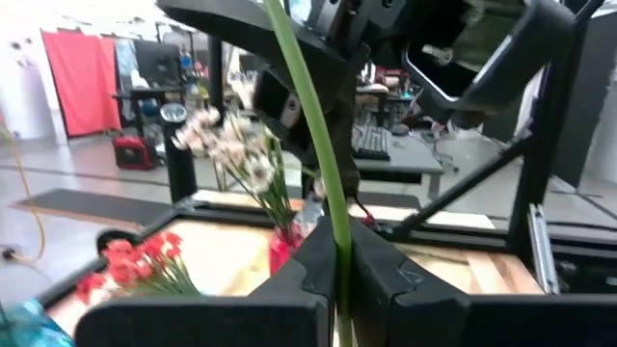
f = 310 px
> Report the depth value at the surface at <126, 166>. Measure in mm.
3707 mm
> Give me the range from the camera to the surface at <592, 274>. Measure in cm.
56.7 cm
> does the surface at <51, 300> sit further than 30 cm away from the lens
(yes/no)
yes
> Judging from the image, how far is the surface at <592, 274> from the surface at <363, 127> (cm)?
93.5 cm
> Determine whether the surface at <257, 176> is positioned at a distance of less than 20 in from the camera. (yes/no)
yes
